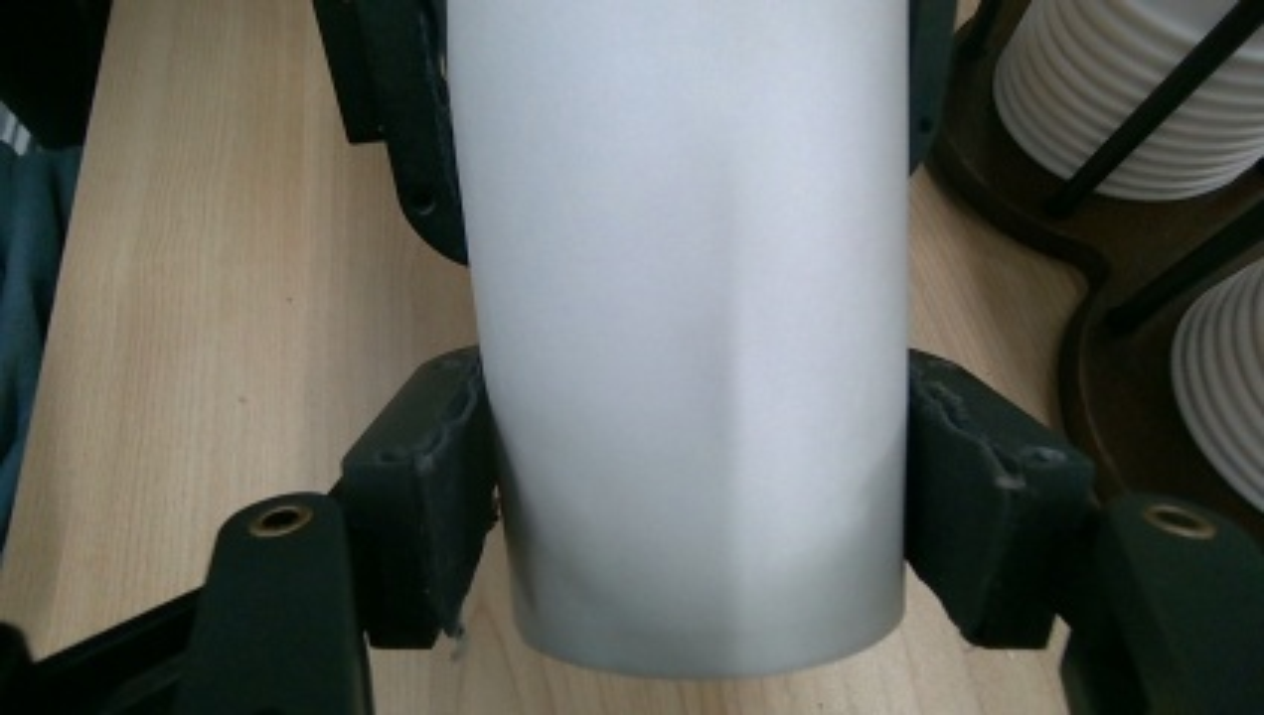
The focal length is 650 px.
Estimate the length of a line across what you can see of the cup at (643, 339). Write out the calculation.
True span ≈ 5.2 cm
Edges: (481, 339), (904, 339)
Span in the image = 904 - 481 = 423 px
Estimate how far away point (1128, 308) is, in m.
0.164
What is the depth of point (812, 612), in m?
0.074
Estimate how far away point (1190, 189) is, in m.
0.179
